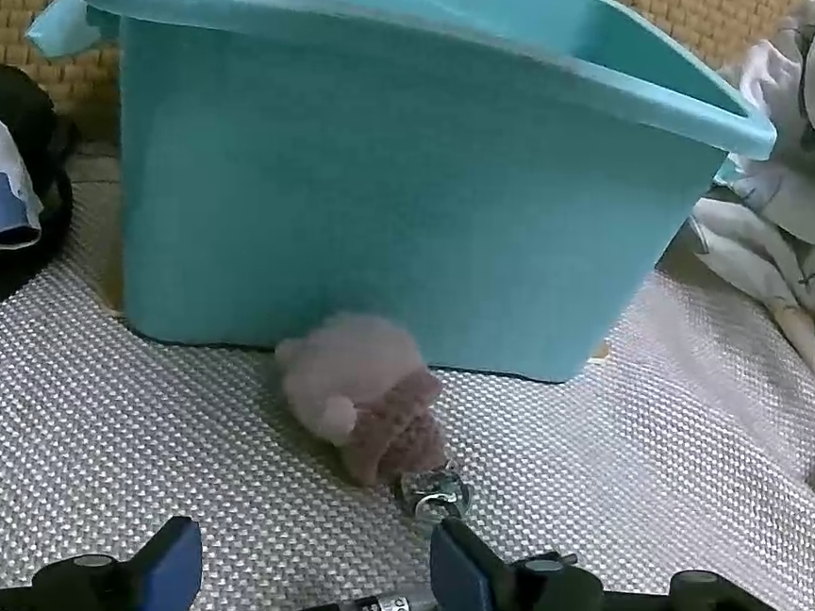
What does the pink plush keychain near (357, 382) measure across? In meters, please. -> 0.046m wide.
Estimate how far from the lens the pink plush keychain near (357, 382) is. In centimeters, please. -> It's roughly 23.4cm from the lens.
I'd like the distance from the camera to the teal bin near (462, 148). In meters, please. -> The camera is 0.224m from the teal bin near (462, 148).
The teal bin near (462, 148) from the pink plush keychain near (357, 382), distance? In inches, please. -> They're about 3.4in apart.
